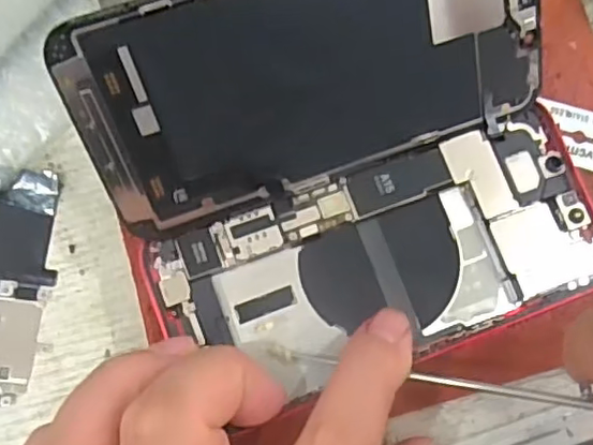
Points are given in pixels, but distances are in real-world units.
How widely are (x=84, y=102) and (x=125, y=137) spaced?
0.047 feet

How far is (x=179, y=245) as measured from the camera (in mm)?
219

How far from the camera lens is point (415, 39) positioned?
20.8 cm

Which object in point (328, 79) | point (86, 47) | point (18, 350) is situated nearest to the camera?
point (86, 47)

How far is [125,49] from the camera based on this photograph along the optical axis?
0.187 m

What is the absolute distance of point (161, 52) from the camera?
0.624 ft

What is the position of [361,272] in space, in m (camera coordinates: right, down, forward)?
(0.022, 0.017, 0.222)

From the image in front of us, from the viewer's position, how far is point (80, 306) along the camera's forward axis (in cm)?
25.3

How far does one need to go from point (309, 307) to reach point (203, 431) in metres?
0.061

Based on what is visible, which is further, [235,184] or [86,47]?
[235,184]

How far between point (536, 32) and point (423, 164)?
0.179 feet

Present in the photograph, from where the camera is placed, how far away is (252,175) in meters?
0.215

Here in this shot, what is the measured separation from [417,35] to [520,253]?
0.253ft

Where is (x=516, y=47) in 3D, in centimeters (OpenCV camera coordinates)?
(7.1, -5.6, 21.6)

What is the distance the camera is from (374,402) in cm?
18.6

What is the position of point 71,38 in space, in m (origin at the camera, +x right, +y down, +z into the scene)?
(-0.057, -0.047, 0.183)

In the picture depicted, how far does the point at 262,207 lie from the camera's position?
22.2cm

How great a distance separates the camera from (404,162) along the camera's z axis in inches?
8.88

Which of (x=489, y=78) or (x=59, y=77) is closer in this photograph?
(x=59, y=77)

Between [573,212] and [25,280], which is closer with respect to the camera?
[573,212]

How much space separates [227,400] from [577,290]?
120 mm

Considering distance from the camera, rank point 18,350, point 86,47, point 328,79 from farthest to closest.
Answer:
point 18,350 > point 328,79 > point 86,47
